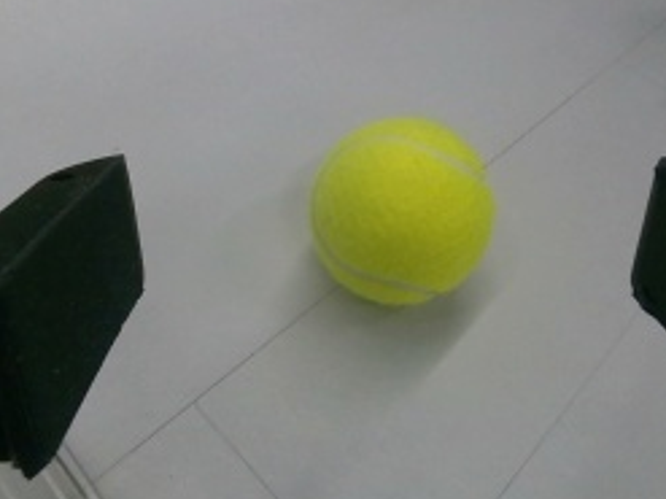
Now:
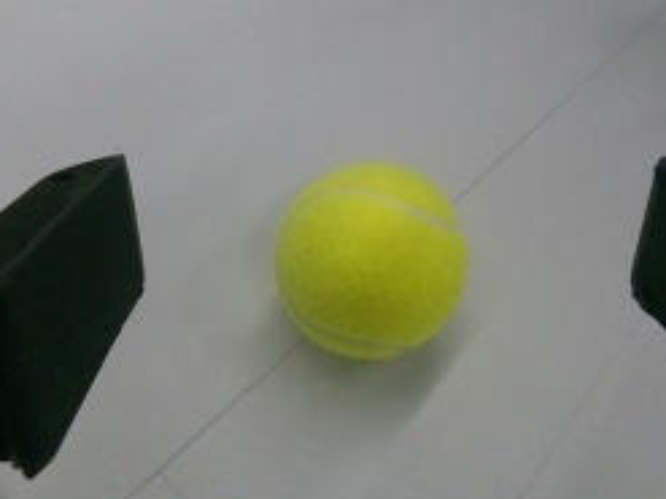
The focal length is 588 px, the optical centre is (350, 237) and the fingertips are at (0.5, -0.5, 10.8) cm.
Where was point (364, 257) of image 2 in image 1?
[397, 197]
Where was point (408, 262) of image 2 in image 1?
[439, 204]
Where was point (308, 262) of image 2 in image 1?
[344, 204]
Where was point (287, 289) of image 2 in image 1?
[321, 233]
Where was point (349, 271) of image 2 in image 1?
[383, 210]
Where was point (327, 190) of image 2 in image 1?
[360, 140]
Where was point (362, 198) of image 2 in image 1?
[396, 143]
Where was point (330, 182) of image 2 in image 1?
[362, 133]
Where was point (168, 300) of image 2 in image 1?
[198, 256]
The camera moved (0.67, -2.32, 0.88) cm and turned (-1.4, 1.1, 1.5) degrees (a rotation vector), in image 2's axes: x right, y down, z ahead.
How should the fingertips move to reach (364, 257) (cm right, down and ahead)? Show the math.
In image 1: (397, 197)
Lens distortion: small
Without the rotation = (397, 197) rotated by (1.4, -1.1, -1.5) degrees = (384, 182)
Disparity in y = 182 - 257 = -75 px
Pixels from centre = 182 - 237 = -55 px
Depth = (focal length · move down - pixels from centre · move ahead) / disparity = (588 · (-2.32) - (-55) · 0.88) / (-75) = (-1364.16 - (-48.4)) / (-75) = -1315.76 / (-75) = 17.5 cm
Right of the camera = (x - centre x) · depth / focal length = (364 - 350) · 17.5 / 588 = 0.4 cm
Down from the camera = (y - centre y) · depth / focal length = (257 - 237) · 17.5 / 588 = 0.6 cm
Offset = (right, down, depth) - fingertips = (0.4, 0.6, 17.5) - (0.5, -0.5, 10.8) = (-0.1, 1.1, 6.7) cm
Between the fingers? no
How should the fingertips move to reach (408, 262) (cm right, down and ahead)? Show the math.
In image 1: (439, 204)
Lens distortion: small
Without the rotation = (439, 204) rotated by (1.4, -1.1, -1.5) degrees = (427, 188)
Disparity in y = 188 - 262 = -74 px
Pixels from centre = 188 - 237 = -49 px
Depth = (focal length · move down - pixels from centre · move ahead) / disparity = (588 · (-2.32) - (-49) · 0.88) / (-74) = (-1364.16 - (-43.12)) / (-74) = -1321.04 / (-74) = 17.9 cm
Right of the camera = (x - centre x) · depth / focal length = (408 - 350) · 17.9 / 588 = 1.8 cm
Down from the camera = (y - centre y) · depth / focal length = (262 - 237) · 17.9 / 588 = 0.8 cm
Offset = (right, down, depth) - fingertips = (1.8, 0.8, 17.9) - (0.5, -0.5, 10.8) = (1.3, 1.3, 7.1) cm
Between the fingers? no
